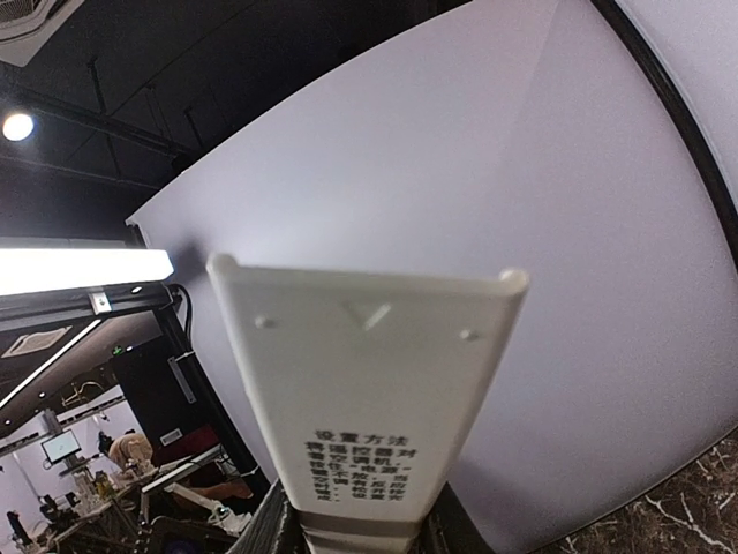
[INFO] the spot at pixel 353,256 depth from viewpoint: 629 mm.
[INFO] nearest pick (the spot at pixel 82,184, the spot at pixel 406,106): The spot at pixel 406,106.
[INFO] front-most of the spot at pixel 588,40, the spot at pixel 212,531: The spot at pixel 212,531.
